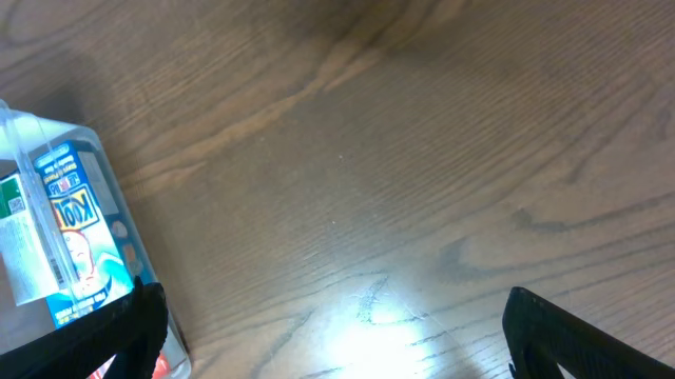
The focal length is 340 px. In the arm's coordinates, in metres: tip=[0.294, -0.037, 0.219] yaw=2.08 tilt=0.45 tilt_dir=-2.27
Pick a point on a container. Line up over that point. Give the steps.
Container: at (74, 259)
Where the gripper would land: (377, 223)
Error right in the image ≈ -0.300 m
Error up in the image ≈ -0.040 m
Image right, in the arm's axes = (cos(yaw), sin(yaw)) = (cos(2.08), sin(2.08)) = (-0.487, 0.873)
Image up, in the arm's axes = (-sin(yaw), cos(yaw)) = (-0.873, -0.487)
Move = error right · image right + error up · image up = -0.300 · (-0.487, 0.873) + (-0.040) · (-0.873, -0.487) = (0.181, -0.242) m
Target = tip + move = (0.294, -0.037) + (0.181, -0.242) = (0.475, -0.279) m
Length of the move = √(0.181² + (-0.242)²) = 0.302 m
Lined up already (within 0.02 m)? 0.302 ≥ 0.02, so no
